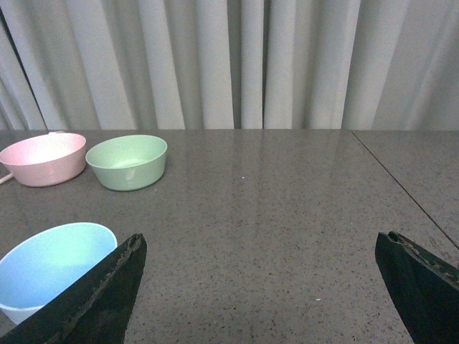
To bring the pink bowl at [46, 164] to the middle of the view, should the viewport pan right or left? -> left
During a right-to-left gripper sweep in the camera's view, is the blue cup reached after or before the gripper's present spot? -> after
